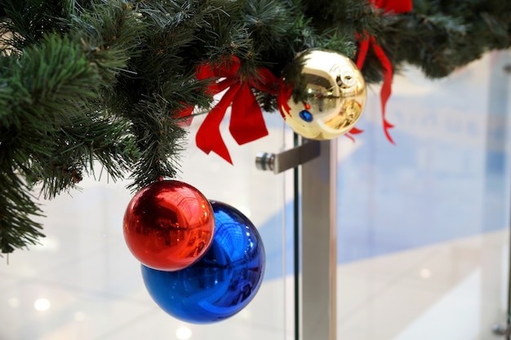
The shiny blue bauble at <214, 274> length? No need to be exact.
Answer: around 14 cm
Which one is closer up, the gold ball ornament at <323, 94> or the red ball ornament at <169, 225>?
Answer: the red ball ornament
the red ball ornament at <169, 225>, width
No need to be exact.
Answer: around 9 cm
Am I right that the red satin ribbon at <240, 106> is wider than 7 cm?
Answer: yes
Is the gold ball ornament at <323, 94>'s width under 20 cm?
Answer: yes
